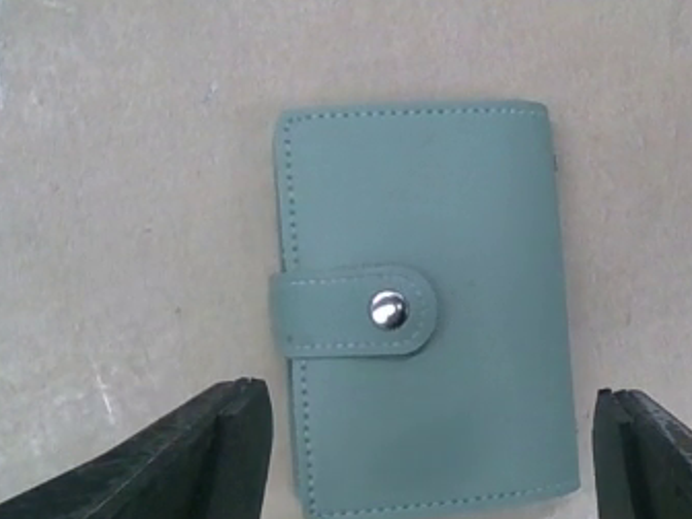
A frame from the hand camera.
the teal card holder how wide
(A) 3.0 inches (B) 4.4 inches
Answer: A
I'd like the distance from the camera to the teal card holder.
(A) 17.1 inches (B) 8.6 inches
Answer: B
